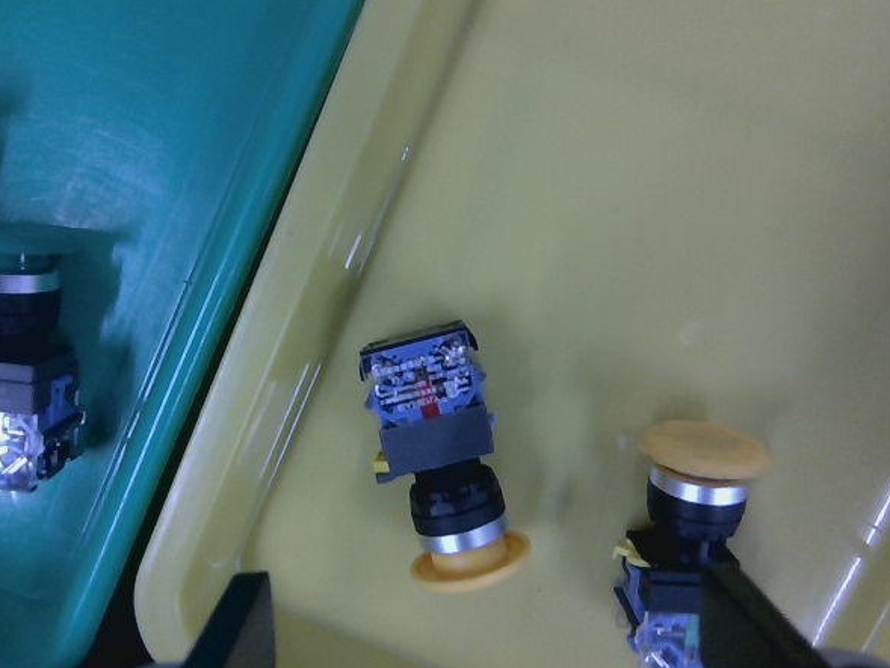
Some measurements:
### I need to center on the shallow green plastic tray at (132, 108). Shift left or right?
Left

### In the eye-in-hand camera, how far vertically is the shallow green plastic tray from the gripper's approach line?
Up 12.0 centimeters

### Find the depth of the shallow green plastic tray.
22.1 centimeters

